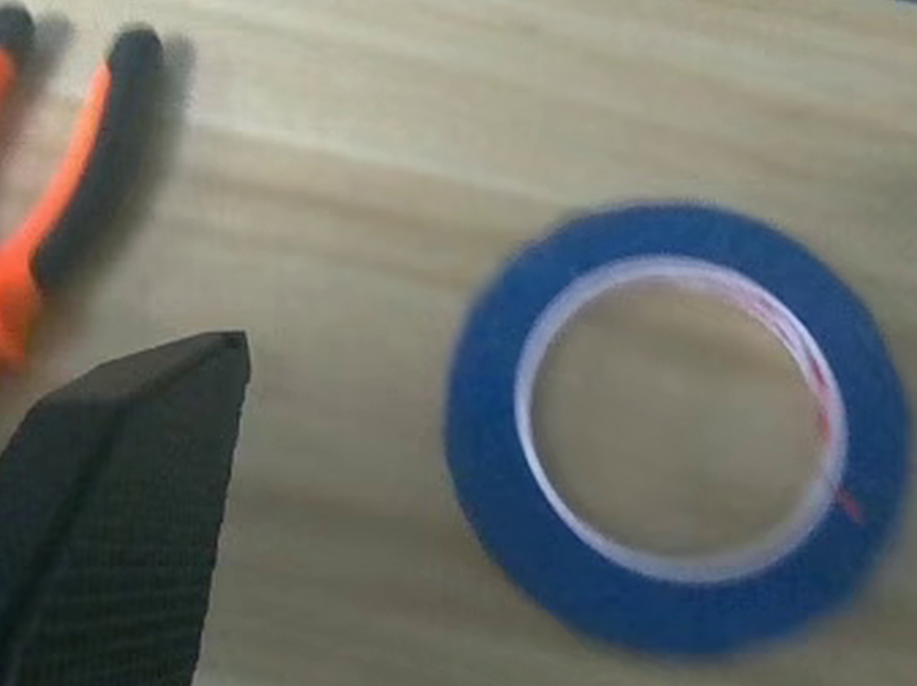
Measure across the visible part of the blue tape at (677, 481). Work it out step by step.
Physical span: about 10.6 cm
Endpoints: (677, 205), (677, 654)
Apparent span = 654 - 205 = 449 px
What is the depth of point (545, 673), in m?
0.23
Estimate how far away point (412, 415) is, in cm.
25.1
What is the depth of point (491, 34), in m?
0.31
